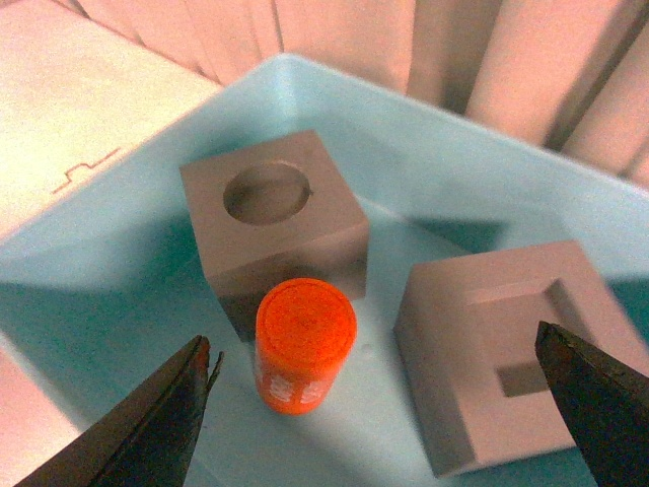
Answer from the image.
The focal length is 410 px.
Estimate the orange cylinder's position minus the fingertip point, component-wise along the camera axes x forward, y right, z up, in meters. [0.069, -0.016, -0.018]
